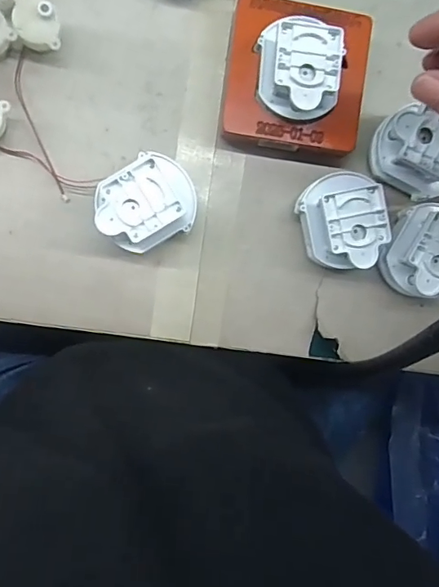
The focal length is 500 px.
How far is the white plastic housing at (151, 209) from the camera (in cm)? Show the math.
Endpoints: (93, 202), (197, 202)
Physical size ≈ 7.5 cm
Apparent size = 197 − 93 = 104 px
Distance = focal length × physical size ÷ apparent size = 500 × 7.5 ÷ 104 = 36.1 cm
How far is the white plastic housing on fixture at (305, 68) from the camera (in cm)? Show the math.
Endpoints: (300, 15), (300, 121)
Physical size ≈ 7.4 cm
Apparent size = 121 − 15 = 106 px
Distance = focal length × physical size ÷ apparent size = 500 × 7.4 ÷ 106 = 34.9 cm
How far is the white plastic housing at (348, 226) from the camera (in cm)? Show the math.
Endpoints: (342, 171), (342, 270)
Physical size ≈ 7.3 cm
Apparent size = 270 − 171 = 99 px
Distance = focal length × physical size ÷ apparent size = 500 × 7.3 ÷ 99 = 36.9 cm
